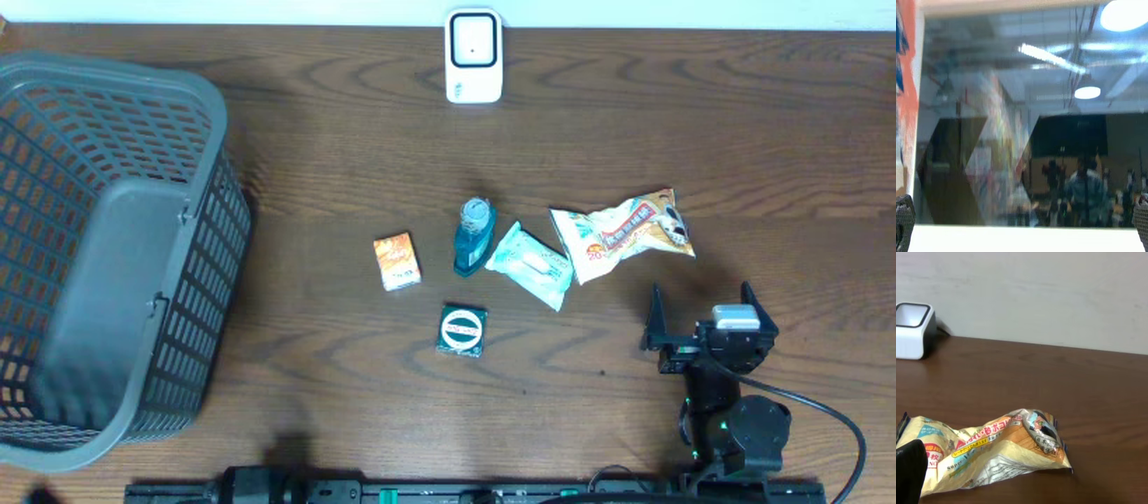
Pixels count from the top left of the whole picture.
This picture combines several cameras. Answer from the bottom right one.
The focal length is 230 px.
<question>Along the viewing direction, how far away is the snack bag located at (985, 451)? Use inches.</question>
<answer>9.2 in</answer>
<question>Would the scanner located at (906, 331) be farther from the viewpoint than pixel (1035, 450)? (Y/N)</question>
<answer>Y</answer>
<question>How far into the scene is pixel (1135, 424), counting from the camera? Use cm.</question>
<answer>36.5 cm</answer>
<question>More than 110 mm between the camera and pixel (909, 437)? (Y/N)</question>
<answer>Y</answer>
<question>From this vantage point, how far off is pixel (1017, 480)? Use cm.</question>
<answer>26.6 cm</answer>
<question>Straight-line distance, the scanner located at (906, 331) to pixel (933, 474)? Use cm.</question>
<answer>35.5 cm</answer>
